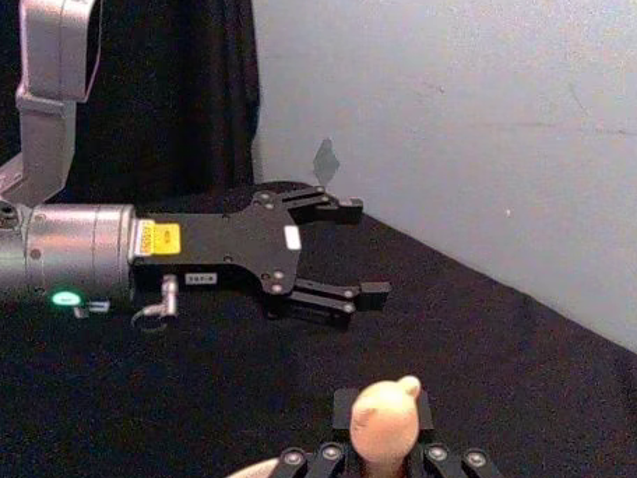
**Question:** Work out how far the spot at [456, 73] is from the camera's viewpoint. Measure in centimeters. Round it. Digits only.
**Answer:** 57

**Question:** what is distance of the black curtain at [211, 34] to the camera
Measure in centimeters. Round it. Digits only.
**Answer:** 88

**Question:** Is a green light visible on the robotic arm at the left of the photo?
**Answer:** Yes, a green light is lit on the arm.

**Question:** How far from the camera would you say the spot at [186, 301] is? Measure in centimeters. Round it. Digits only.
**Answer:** 54

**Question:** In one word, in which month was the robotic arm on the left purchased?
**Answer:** Unknown

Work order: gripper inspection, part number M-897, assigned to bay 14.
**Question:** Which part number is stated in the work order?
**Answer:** Part number M-897.

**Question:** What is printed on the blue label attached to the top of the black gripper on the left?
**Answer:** The label is yellow, not blue.

